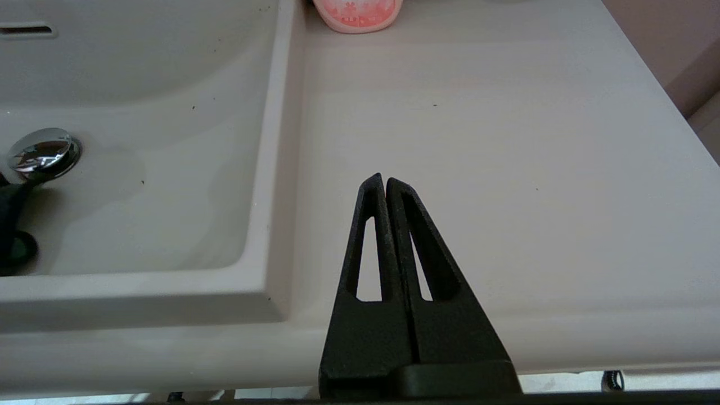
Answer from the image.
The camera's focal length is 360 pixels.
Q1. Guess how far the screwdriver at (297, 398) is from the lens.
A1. I can't answer that: there isn't a screwdriver in the photo.

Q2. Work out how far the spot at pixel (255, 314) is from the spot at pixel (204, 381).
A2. I get 2.3 inches.

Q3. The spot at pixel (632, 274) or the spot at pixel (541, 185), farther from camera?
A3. The spot at pixel (541, 185) is deeper.

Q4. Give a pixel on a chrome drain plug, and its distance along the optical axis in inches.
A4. (43, 149), 15.8 inches

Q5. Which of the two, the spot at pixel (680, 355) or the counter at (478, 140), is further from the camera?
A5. The counter at (478, 140), it's more distant.

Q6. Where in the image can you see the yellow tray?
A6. I don't see any yellow tray in this image.

